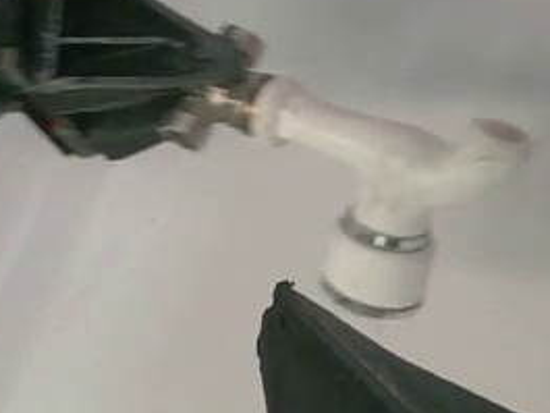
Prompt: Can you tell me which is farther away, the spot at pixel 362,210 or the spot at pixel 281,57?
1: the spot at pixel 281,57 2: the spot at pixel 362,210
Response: 1

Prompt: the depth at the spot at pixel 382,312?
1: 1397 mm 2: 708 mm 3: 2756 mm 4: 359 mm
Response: 4

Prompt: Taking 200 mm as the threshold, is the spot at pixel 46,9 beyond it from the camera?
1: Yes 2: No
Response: 1

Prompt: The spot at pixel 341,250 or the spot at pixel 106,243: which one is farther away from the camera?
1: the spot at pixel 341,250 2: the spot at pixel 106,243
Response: 2

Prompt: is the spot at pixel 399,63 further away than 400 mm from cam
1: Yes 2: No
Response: 1

